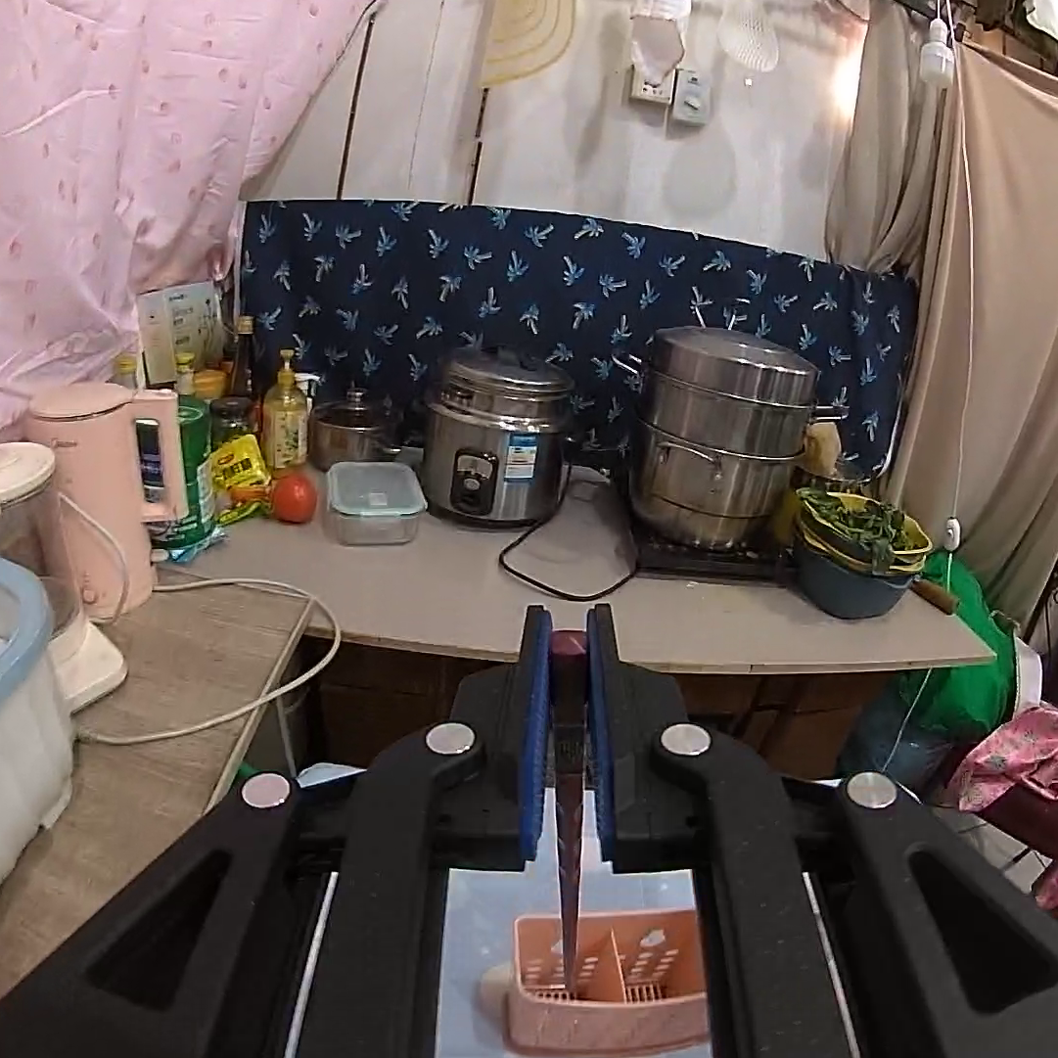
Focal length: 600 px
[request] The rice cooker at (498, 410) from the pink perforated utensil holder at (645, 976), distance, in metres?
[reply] 0.772 metres
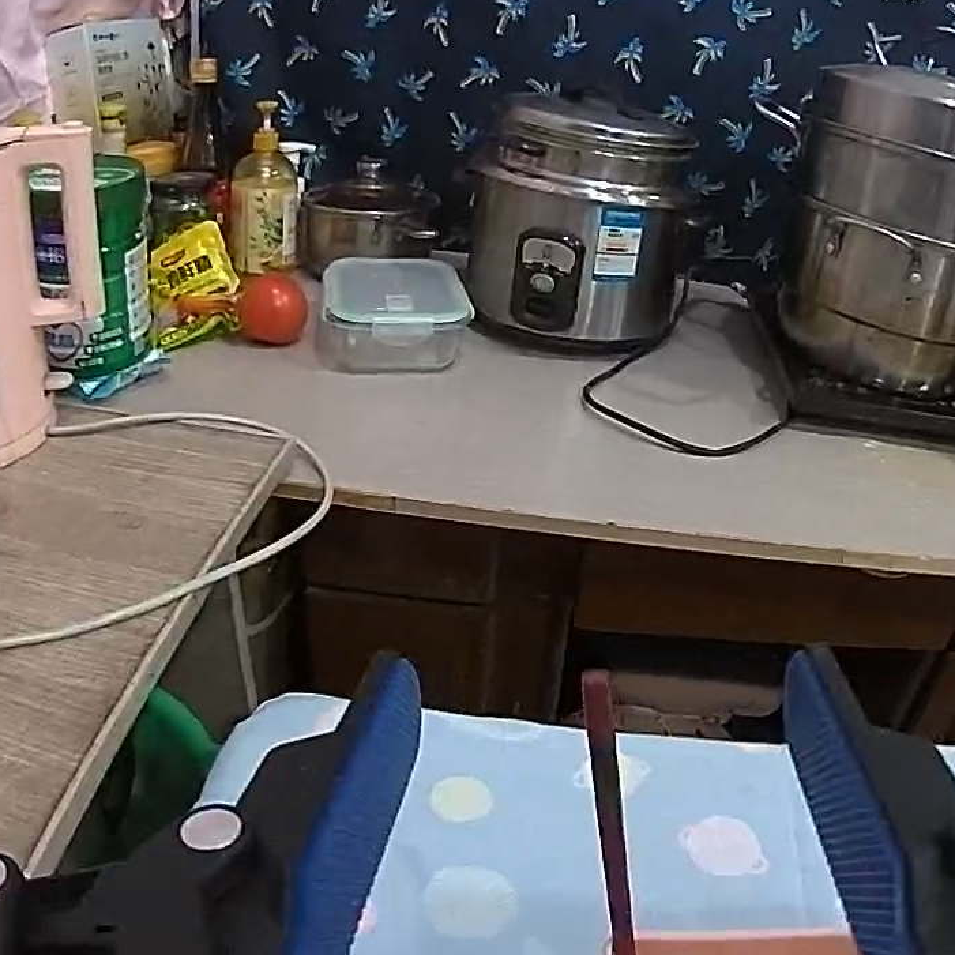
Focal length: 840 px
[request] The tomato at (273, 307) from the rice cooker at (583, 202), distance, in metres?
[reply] 0.339 metres
